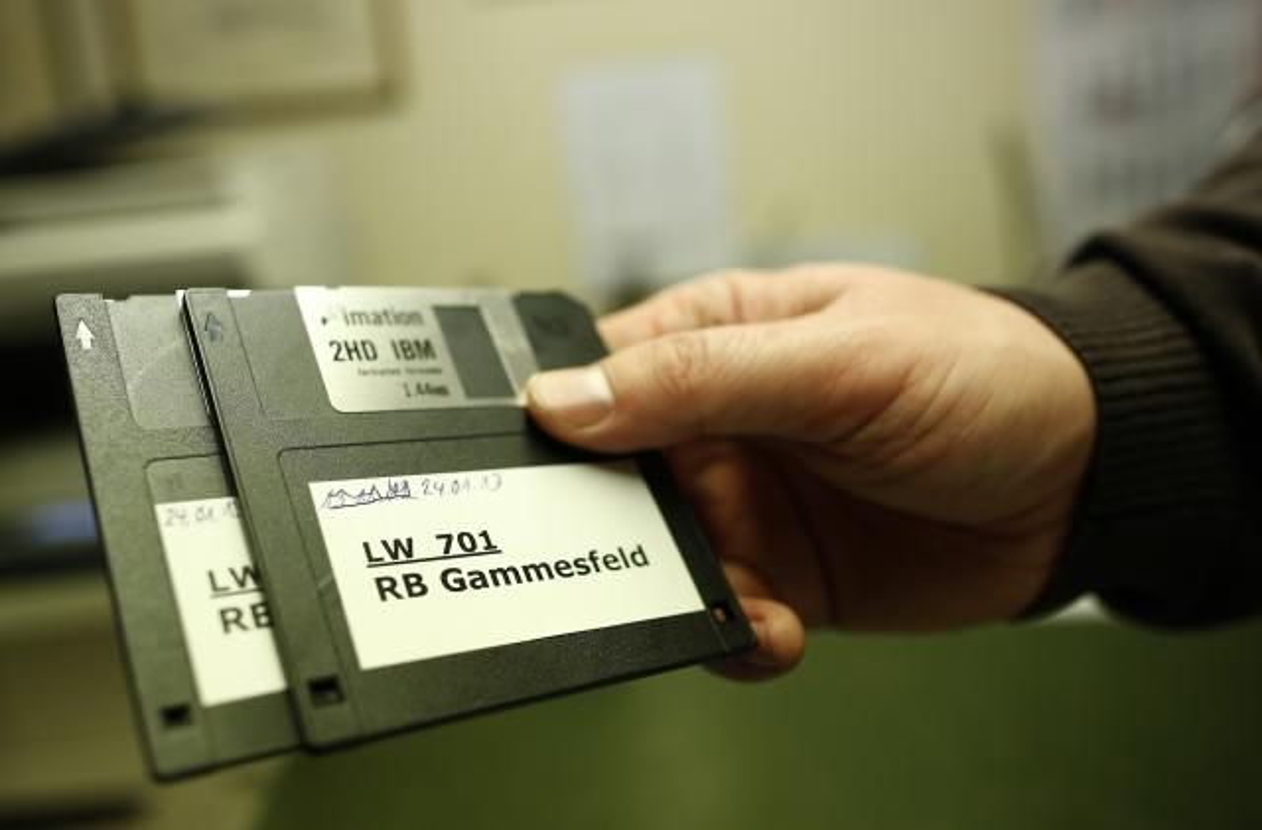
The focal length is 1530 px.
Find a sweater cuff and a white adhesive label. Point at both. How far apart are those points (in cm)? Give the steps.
Sweater cuff: pixel (1140, 450), depth ≈ 37.9 cm
White adhesive label: pixel (495, 556), depth ≈ 29.4 cm
Offset across the image ≈ 15.3 cm
Depth offset = 37.9 − 29.4 = 8.5 cm
Distance = √(offset across the image² + depth offset²) = √(15.3² + 8.5²) = 17.5 cm
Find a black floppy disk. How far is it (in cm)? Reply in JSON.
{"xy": [444, 509], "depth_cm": 29.6}
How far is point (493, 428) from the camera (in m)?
0.32
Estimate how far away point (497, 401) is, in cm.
32.3
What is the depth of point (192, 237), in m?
0.53
